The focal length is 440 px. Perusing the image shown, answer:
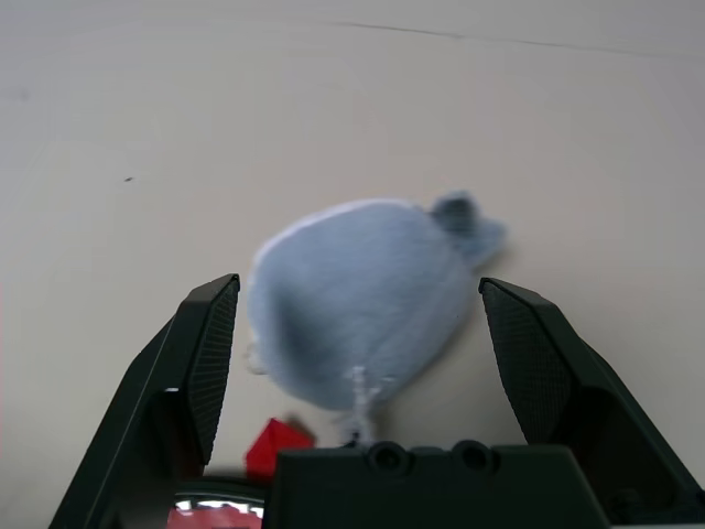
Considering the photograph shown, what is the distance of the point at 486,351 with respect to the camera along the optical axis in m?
0.194

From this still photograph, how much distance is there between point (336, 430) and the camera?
18.6cm

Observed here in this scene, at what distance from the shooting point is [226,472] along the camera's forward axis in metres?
0.185

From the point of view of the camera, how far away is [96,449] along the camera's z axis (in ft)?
0.222

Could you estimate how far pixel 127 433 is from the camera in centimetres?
7.0

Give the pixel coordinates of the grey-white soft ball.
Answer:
[358,314]

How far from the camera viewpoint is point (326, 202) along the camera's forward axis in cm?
23.5

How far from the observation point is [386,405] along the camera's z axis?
0.192m
